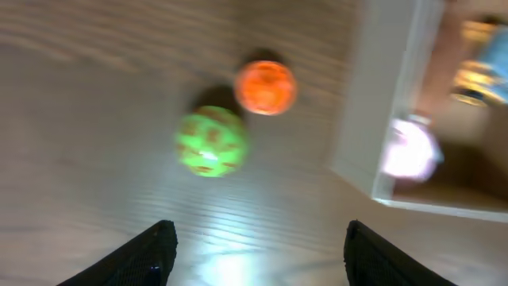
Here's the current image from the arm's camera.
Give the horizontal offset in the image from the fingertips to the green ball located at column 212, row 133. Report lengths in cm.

4 centimeters left, approximately.

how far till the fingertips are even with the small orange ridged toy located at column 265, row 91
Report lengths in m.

Around 0.18 meters to go.

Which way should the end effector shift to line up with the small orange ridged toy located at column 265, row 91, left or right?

It's right for the small orange ridged toy located at column 265, row 91.

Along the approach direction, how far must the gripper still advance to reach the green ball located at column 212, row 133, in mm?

That'd be 128 millimeters.

